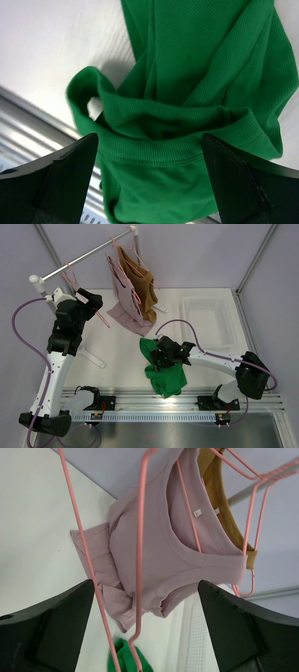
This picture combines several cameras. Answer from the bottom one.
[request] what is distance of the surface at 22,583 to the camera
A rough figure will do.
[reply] about 39 centimetres
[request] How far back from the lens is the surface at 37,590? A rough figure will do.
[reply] about 41 centimetres
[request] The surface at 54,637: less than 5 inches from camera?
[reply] yes
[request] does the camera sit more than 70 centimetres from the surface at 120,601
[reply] no
